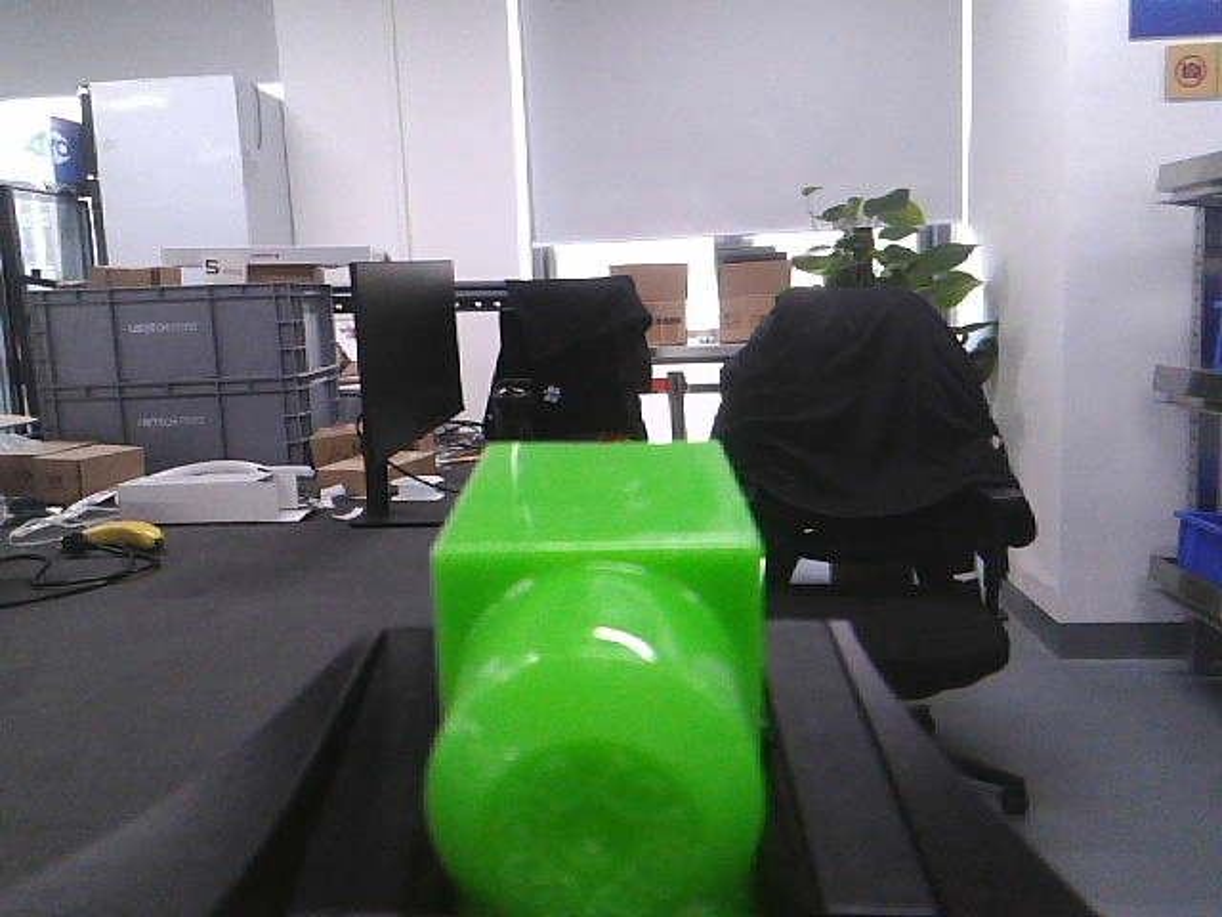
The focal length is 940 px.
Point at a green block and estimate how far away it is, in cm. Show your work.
Position in the image: (596, 575)
Endpoints: (438, 679), (764, 679)
Apparent size = 764 - 438 = 326 px
Real size ≈ 3.1 cm
Distance from the camera = focal length * real size / apparent size = 940 * 3.1 / 326 = 8.9 cm
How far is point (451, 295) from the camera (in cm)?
182.6
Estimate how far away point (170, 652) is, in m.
1.065
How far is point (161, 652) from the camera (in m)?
1.067
